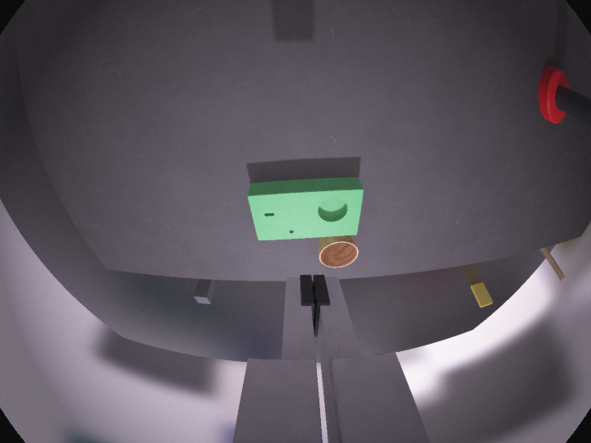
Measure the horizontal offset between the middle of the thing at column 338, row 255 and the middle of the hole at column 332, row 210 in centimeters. about 7.0 cm
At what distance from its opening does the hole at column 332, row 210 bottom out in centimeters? about 0.9 cm
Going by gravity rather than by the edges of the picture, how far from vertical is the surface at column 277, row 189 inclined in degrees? about 2 degrees
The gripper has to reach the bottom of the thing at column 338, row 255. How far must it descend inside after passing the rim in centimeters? about 2.8 cm
